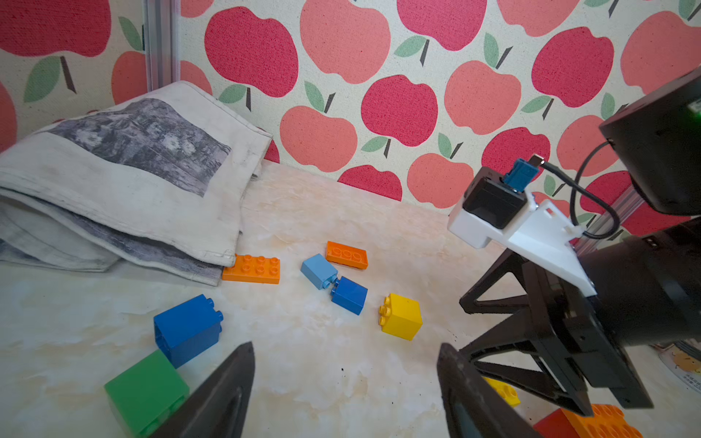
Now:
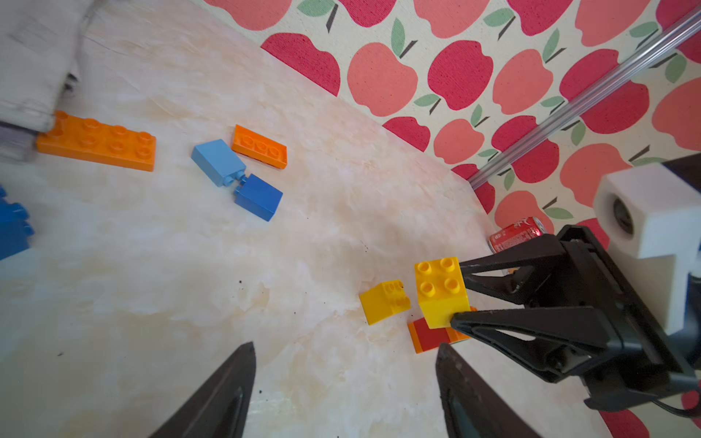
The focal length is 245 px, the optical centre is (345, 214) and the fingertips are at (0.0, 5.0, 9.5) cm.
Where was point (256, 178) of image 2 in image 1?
[345, 279]
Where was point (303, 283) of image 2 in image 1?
[396, 373]
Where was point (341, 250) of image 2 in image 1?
[428, 340]
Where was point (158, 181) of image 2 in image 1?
[282, 290]
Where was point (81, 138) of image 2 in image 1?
[242, 267]
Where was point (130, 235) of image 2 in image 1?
[268, 331]
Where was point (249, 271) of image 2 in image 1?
[348, 360]
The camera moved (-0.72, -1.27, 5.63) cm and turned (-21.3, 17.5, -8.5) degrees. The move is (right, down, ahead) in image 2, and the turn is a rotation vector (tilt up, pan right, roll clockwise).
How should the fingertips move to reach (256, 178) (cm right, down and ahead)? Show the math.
Match in image 1: (345, 279)
Lens distortion: small
With the camera's turn undone = (345, 279) rotated by (21.3, -17.5, 8.5) degrees = (265, 180)
Disparity in x = 265 - 256 = 9 px, too small to triangulate
Depth: about 25.9 cm
Right of the camera: about -9.5 cm
Down from the camera: about -3.6 cm
From the fingertips = (right, down, depth) - fingertips = (-9.5, -3.6, 25.9) - (0.0, 5.0, 9.5) = (-9.5, -8.6, 16.4) cm
Would closing now pinch that exact spot? no
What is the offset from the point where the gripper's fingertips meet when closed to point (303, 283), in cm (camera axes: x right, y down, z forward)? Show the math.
Match in image 1: (396, 373)
Lens distortion: small, but non-square pixels can throw off triangulation
Depth: about 24.6 cm
Right of the camera: about -4.2 cm
Down from the camera: about 6.5 cm
From the fingertips = (right, down, depth) - fingertips = (-4.2, 6.5, 24.6) - (0.0, 5.0, 9.5) = (-4.2, 1.5, 15.1) cm
Would closing now pinch that exact spot? no
